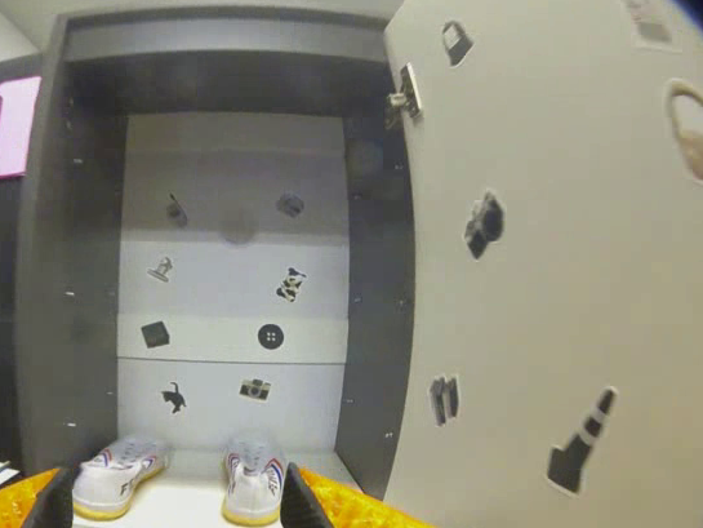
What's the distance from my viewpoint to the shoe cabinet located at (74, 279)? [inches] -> 15.4 inches.
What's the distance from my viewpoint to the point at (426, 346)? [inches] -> 15.6 inches.
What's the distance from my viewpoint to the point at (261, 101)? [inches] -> 21.4 inches.
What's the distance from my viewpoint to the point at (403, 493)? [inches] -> 14.6 inches.
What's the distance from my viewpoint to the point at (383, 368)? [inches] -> 19.1 inches.
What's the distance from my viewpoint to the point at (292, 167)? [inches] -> 25.6 inches.
